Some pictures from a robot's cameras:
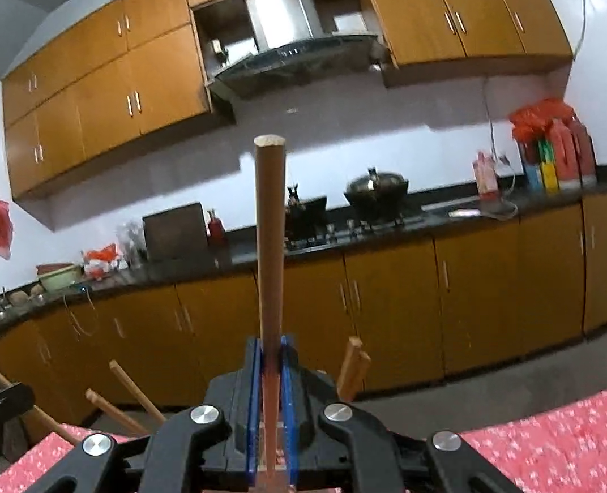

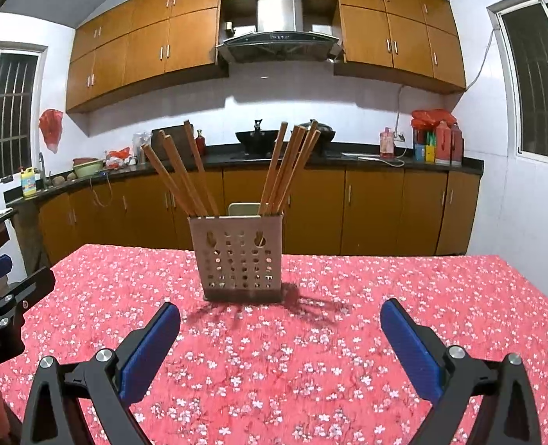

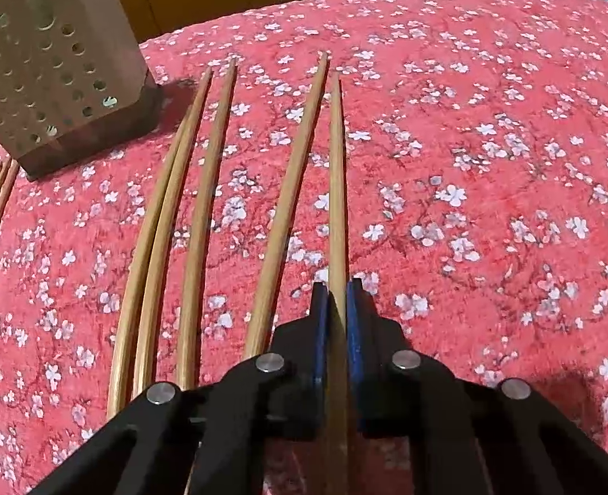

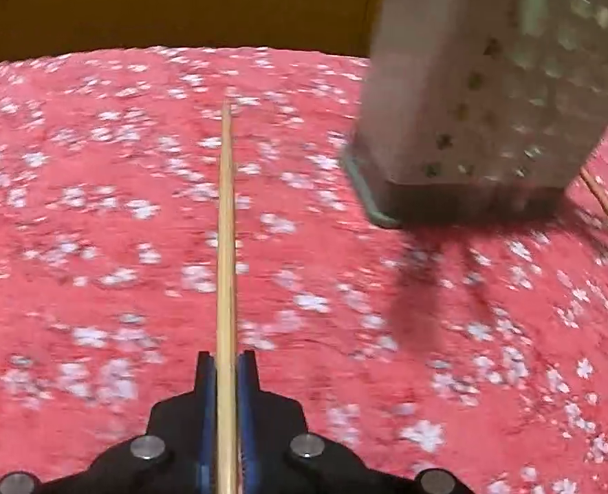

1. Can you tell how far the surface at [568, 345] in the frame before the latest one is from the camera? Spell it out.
ten centimetres
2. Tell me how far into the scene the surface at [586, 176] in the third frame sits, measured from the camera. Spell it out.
thirteen centimetres
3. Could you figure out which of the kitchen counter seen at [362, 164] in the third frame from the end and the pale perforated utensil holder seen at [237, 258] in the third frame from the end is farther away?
the kitchen counter
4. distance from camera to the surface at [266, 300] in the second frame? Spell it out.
thirty-seven centimetres
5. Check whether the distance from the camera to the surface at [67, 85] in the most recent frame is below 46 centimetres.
yes
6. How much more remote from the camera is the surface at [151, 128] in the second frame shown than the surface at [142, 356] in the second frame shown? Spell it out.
one hundred eighty-six centimetres
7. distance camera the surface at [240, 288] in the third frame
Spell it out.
fourteen centimetres
